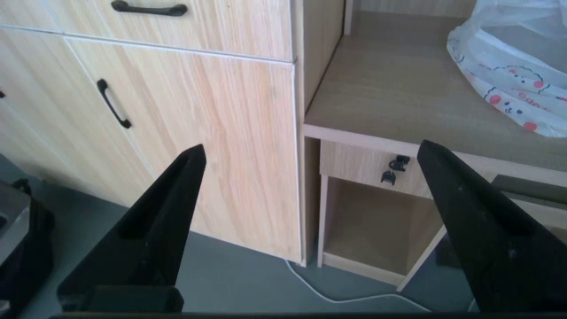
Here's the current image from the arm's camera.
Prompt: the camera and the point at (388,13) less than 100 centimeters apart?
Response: Yes.

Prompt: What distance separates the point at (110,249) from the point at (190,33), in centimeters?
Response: 42 centimeters.

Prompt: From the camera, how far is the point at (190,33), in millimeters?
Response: 424 millimeters.

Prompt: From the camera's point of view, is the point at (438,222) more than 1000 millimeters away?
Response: No.

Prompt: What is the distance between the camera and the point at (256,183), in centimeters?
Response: 66 centimeters.

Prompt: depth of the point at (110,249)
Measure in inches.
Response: 3 inches.

